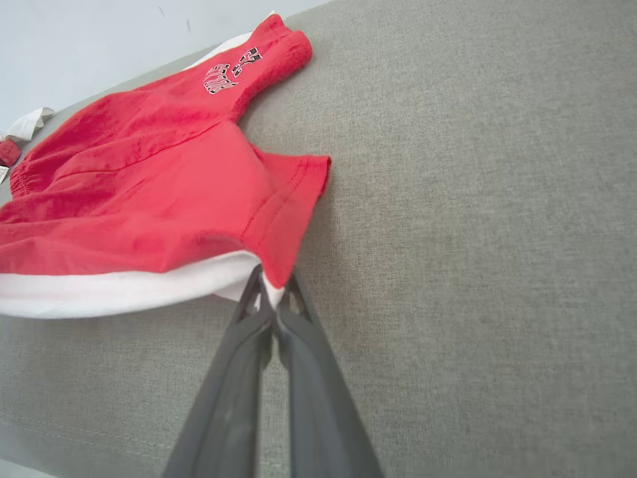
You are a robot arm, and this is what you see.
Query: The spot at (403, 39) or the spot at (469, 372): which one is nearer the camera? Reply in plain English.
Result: Looks like the spot at (469, 372).
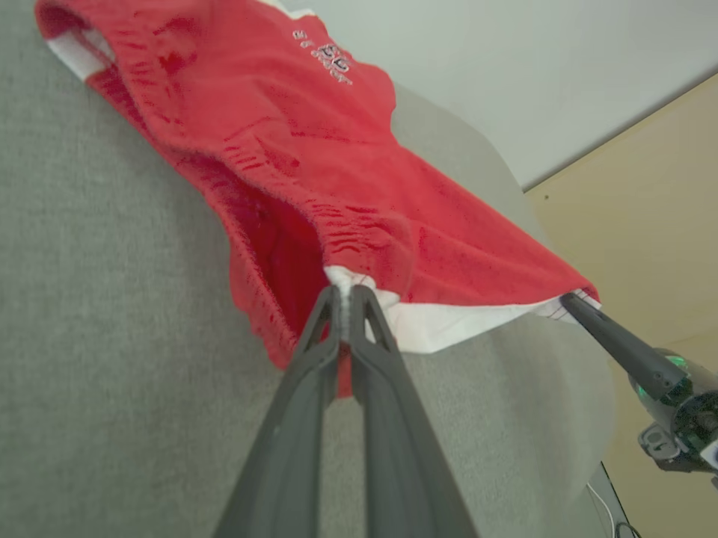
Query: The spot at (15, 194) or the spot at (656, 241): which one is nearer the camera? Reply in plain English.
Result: Looks like the spot at (15, 194).
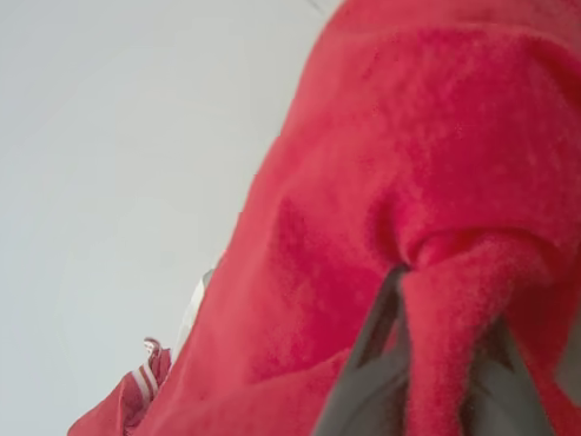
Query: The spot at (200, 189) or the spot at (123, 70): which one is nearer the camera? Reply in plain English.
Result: Looks like the spot at (123, 70).
